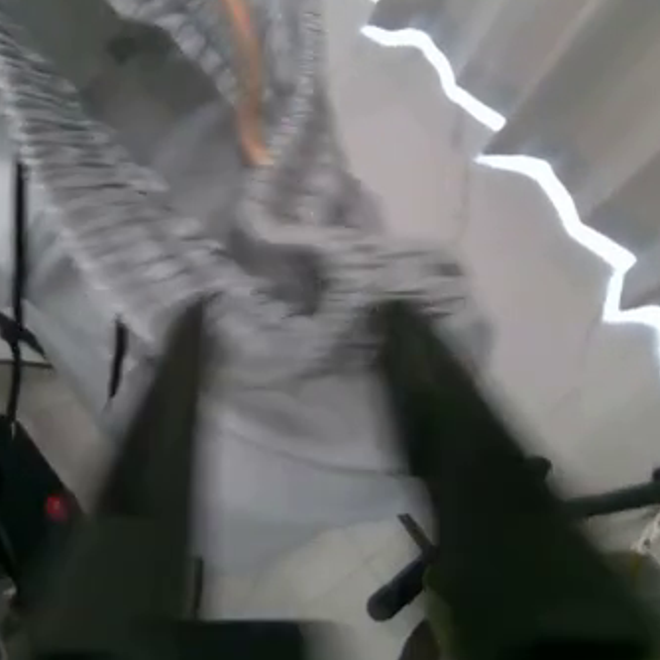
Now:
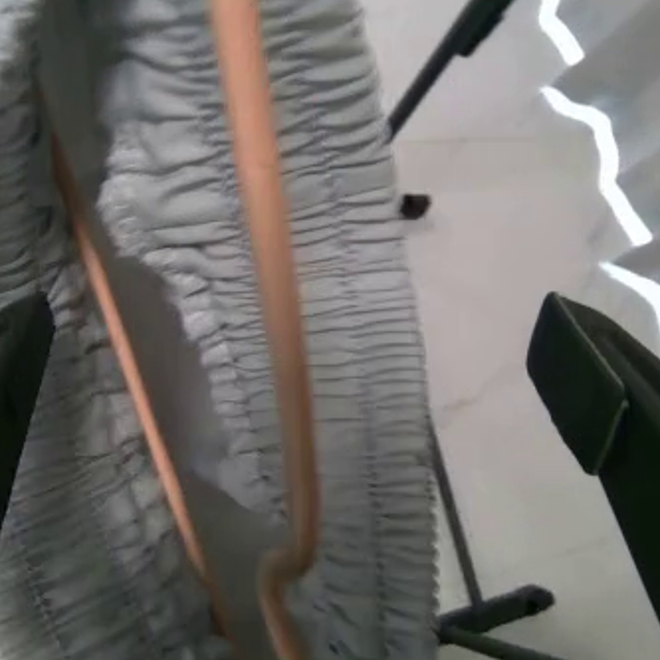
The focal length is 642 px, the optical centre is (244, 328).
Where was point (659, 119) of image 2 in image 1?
[468, 14]
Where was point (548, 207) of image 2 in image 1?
[406, 125]
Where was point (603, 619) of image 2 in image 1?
[598, 460]
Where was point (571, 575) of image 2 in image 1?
[556, 434]
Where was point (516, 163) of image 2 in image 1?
[364, 98]
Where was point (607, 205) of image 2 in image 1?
[456, 104]
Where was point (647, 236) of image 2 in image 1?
[500, 118]
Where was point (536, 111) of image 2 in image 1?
[363, 47]
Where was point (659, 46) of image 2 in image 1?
out of view
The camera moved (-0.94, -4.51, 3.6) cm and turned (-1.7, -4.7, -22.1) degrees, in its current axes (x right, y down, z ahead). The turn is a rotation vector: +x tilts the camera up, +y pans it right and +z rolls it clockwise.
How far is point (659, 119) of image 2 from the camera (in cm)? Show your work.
Match in image 1: (468, 14)
Lens distortion: too large to triangulate
Depth ≈ 123.5 cm
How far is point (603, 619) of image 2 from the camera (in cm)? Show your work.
Match in image 1: (598, 460)
Lens distortion: too large to triangulate
Depth ≈ 106.8 cm
